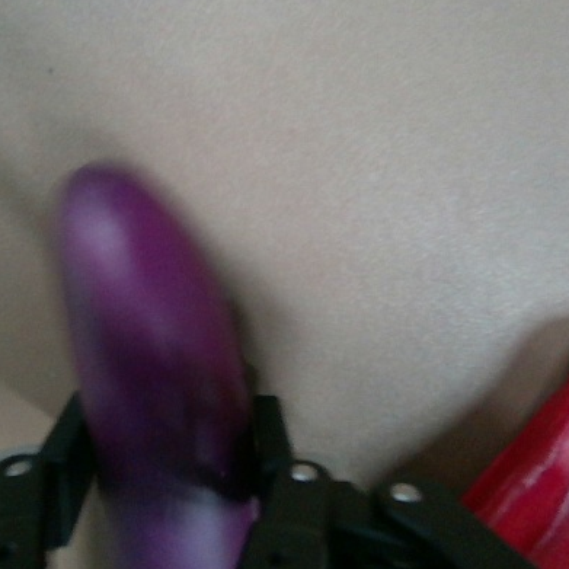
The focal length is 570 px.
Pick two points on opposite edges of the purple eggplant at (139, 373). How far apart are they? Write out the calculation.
Real size ≈ 4.0 cm
Edge pixels: (78, 384), (240, 356)
Size in the image = √((240 − 78)² + (384 − 356)²) = 164 px
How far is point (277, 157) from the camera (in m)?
0.147
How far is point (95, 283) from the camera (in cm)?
12.6
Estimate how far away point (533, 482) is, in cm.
14.4
